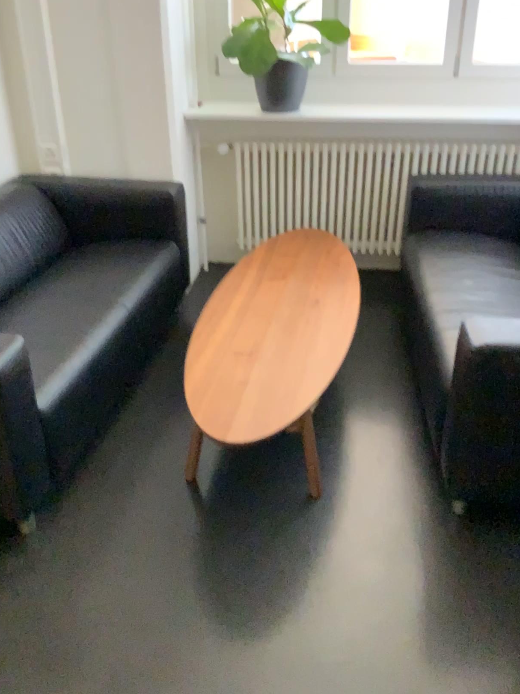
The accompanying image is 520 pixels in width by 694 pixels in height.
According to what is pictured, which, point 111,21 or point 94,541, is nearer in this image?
point 94,541

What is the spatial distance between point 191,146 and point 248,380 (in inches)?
74.6

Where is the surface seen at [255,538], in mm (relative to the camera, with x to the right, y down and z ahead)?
(-14, 587, 2128)

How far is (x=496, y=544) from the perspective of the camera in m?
2.10

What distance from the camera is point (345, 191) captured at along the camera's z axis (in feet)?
12.2

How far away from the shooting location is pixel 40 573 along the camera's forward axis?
202 centimetres

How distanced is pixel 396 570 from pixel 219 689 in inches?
24.3

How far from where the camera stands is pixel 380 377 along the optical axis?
2.95 metres

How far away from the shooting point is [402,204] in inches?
138

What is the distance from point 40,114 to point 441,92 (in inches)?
80.0

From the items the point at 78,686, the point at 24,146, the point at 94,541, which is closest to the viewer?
the point at 78,686

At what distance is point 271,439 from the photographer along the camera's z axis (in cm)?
250

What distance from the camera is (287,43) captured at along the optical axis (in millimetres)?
3353

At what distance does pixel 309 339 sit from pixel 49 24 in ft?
6.58

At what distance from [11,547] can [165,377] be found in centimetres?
114

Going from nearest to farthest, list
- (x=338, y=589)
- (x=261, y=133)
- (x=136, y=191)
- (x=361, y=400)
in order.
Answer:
(x=338, y=589), (x=361, y=400), (x=136, y=191), (x=261, y=133)

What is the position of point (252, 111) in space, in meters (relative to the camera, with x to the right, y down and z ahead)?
(-0.04, -1.24, 3.61)

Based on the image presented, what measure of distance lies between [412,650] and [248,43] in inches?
115

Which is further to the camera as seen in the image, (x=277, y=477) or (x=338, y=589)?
(x=277, y=477)

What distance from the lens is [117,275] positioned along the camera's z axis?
292 cm

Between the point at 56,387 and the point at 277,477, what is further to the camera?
the point at 277,477

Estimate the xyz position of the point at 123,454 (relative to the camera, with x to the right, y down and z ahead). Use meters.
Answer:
(-0.50, 0.39, 2.52)

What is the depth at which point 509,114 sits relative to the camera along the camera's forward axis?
3447 mm
